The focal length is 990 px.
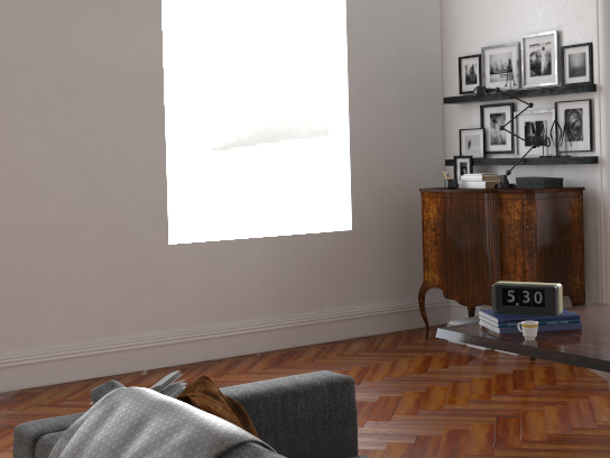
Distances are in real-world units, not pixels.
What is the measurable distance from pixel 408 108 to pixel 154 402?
589 cm

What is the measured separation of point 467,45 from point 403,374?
3.03 m

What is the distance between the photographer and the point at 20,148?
660cm

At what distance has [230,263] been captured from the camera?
751 cm

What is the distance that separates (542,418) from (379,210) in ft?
10.00

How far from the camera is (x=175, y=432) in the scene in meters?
2.61

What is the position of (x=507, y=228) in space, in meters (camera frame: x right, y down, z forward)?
(1.46, -0.01, 7.14)

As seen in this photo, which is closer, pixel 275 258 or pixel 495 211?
pixel 495 211

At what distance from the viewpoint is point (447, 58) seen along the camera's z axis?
8497mm

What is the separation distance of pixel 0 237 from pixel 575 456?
12.7ft

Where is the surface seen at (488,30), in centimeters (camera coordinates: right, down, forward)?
(151, -163, 806)

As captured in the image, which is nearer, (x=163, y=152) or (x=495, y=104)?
(x=163, y=152)

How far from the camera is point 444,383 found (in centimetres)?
646

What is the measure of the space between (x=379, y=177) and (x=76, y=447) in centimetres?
561

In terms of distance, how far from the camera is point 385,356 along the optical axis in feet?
24.2

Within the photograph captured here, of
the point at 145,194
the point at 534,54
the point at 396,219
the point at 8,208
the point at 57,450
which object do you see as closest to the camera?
the point at 57,450

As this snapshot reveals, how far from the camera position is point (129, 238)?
7.05m

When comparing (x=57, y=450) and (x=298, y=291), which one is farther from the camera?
(x=298, y=291)

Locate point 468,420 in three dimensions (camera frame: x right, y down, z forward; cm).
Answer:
(90, 105, 555)

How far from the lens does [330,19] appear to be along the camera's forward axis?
26.8 feet

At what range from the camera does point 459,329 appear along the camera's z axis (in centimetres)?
410

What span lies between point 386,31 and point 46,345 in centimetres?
371

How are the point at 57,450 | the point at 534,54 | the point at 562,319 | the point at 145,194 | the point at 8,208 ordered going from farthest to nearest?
the point at 534,54 > the point at 145,194 > the point at 8,208 > the point at 562,319 > the point at 57,450
